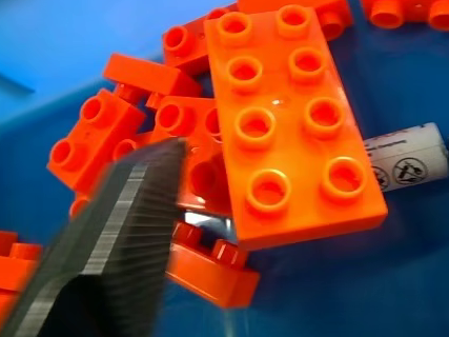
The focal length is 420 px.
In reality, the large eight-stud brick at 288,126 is 29 mm wide.
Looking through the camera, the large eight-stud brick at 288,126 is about 90 mm away.
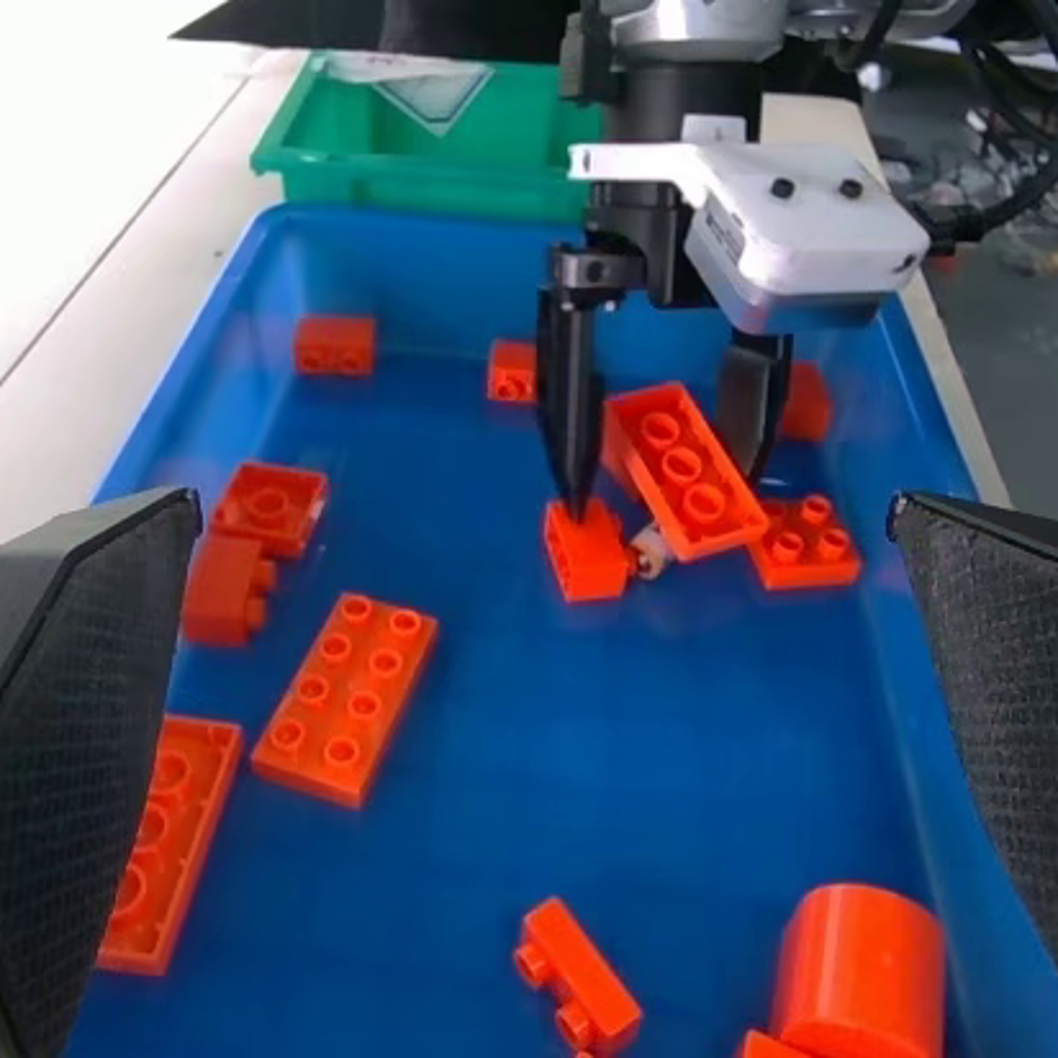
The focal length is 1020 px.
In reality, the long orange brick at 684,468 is 31 mm wide.
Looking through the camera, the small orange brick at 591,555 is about 301 mm away.
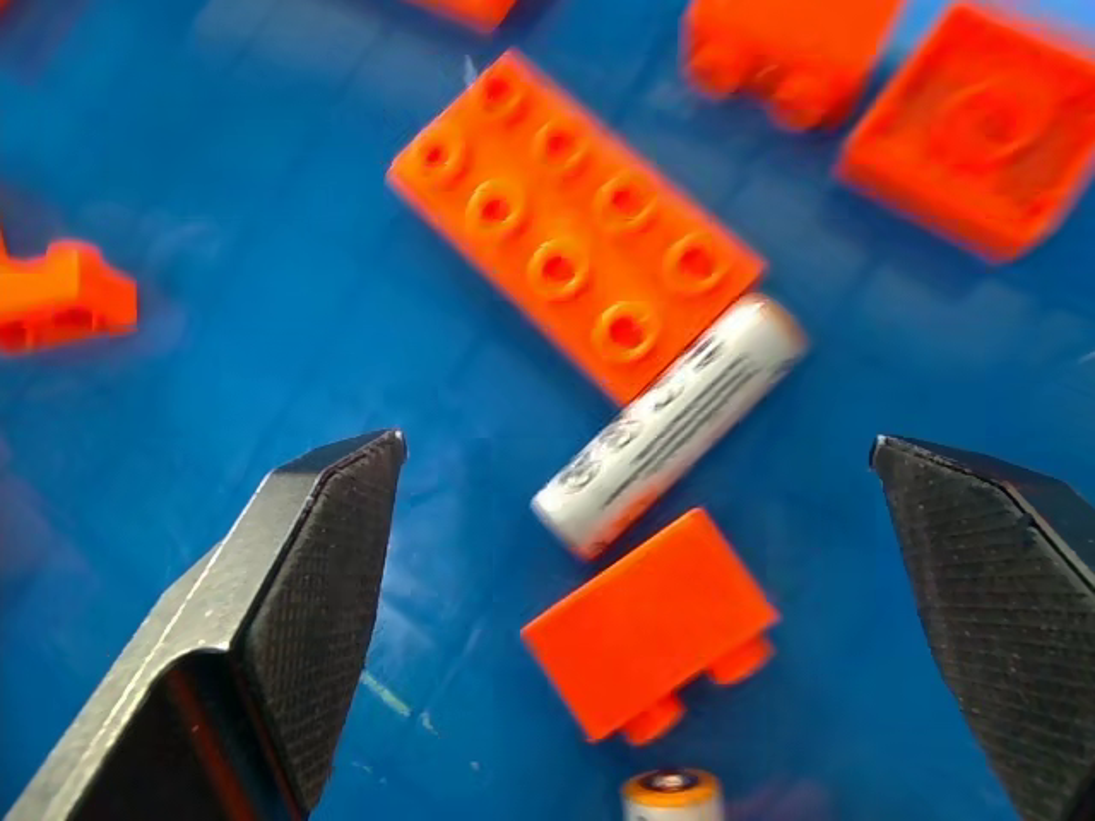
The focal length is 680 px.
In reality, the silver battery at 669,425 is 14 mm wide.
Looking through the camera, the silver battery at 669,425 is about 111 mm away.
